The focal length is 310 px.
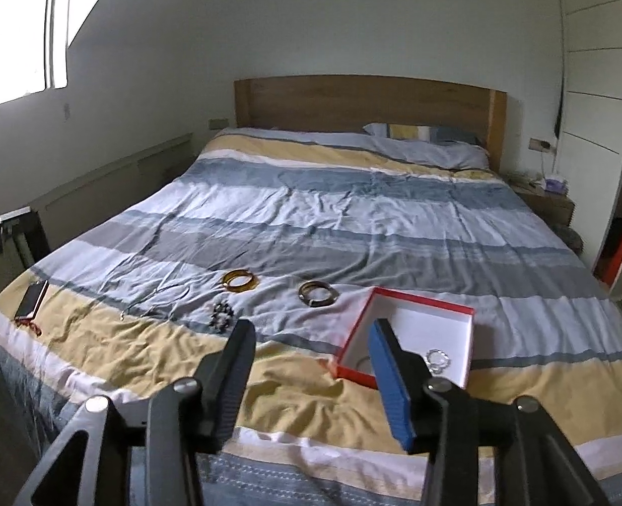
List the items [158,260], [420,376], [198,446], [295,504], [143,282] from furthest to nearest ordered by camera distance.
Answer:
[158,260], [143,282], [295,504], [420,376], [198,446]

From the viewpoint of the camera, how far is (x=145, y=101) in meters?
1.652

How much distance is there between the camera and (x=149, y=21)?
55.86 inches

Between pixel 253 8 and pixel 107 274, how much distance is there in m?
2.009

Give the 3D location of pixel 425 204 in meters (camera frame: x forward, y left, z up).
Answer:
(1.075, -0.420, 0.177)

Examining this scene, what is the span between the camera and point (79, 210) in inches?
52.59

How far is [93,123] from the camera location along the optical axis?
1299 mm

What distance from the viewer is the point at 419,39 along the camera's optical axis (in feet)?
5.020

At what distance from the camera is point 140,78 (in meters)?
1.542

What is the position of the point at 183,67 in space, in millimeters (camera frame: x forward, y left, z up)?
(1937, 992, 1431)

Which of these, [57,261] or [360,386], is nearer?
[360,386]

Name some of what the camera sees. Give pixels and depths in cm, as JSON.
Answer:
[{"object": "striped duvet", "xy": [343, 217], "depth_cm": 96.5}]

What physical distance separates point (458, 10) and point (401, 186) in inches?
54.75

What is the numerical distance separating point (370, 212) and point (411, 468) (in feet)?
2.696

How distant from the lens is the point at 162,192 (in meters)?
1.208

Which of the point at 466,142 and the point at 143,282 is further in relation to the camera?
the point at 466,142

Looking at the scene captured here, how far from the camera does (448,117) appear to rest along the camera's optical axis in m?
1.693

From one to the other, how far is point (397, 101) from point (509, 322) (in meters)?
1.641
